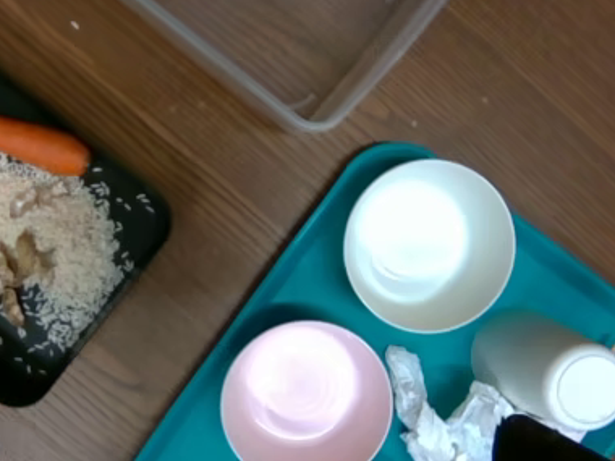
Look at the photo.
Which way must you shift to be aligned with the white bowl at column 431, row 232: left or right?
right

if the hand moves 500 millimetres straight ahead, does it still fall short of the pink bowl at column 305, row 393
Write 1 for yes and 0 for no.
0

Left or right of the gripper: the white cup at column 557, row 374?
right

Question for the scene: gripper goes 400 millimetres ahead in its facing direction — is the white cup at column 557, row 374 still beyond it? Write 1 for yes and 0 for no.
0

How should I move, left or right, to get my gripper in line with the pink bowl at column 305, row 393?
right

